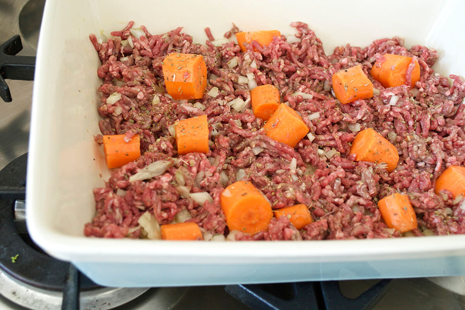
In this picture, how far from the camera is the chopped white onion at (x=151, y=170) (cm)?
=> Somewhere near 32.8 cm.
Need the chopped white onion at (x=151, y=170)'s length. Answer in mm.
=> Roughly 31 mm.
